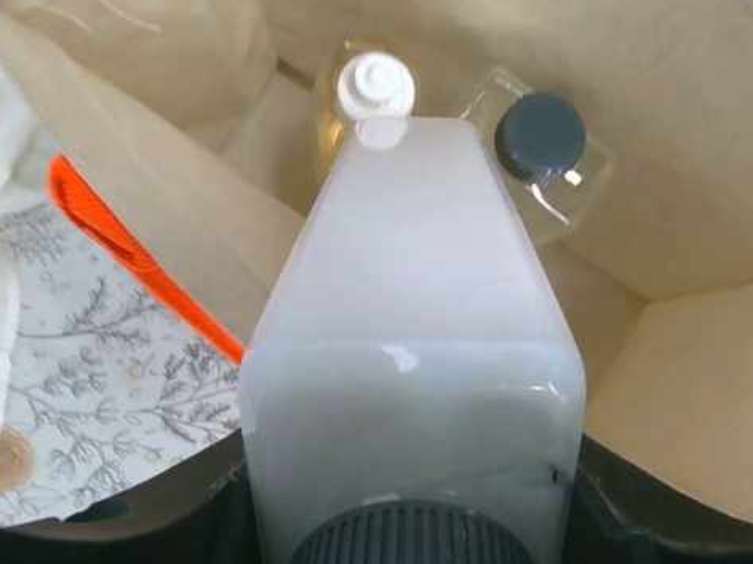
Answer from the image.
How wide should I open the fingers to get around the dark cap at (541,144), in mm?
37 millimetres.
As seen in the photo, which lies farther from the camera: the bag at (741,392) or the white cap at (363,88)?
The bag.
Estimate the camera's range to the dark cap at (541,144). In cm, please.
24.6 centimetres.
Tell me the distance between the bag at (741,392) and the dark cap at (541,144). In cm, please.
14.5 centimetres.
